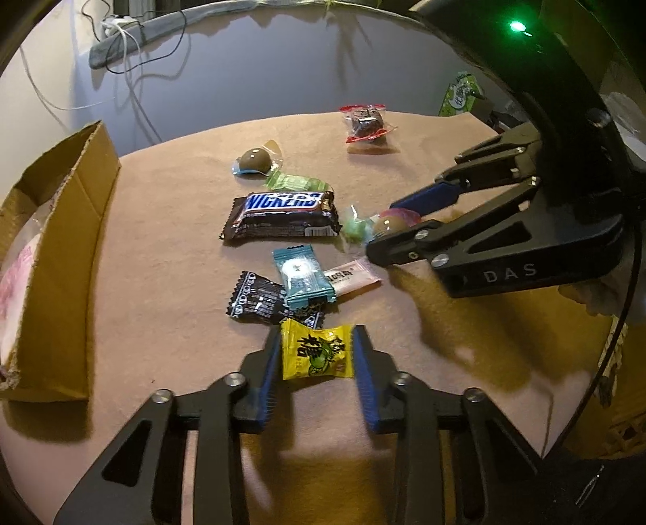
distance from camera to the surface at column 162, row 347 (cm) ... 11
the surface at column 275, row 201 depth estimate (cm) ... 15
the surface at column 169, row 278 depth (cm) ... 14
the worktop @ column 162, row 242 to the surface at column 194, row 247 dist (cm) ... 3
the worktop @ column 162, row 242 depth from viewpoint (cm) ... 15
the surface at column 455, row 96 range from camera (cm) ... 61
